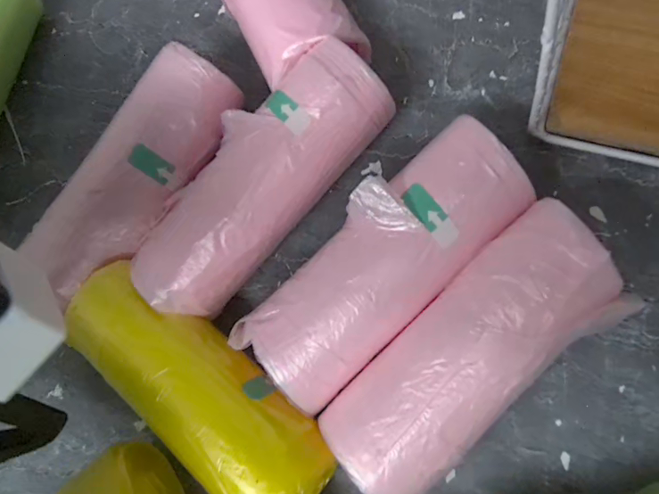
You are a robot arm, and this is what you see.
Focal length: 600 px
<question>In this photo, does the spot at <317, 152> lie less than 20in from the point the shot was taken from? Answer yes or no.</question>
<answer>yes</answer>
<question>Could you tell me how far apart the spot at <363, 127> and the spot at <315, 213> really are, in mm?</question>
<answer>roughly 55mm</answer>
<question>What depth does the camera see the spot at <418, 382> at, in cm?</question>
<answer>roughly 23.1cm</answer>
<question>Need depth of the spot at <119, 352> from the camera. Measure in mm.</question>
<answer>roughly 263mm</answer>
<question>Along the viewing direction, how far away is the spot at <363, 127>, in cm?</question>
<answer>roughly 26.5cm</answer>
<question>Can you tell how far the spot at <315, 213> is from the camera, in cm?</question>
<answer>roughly 30.2cm</answer>
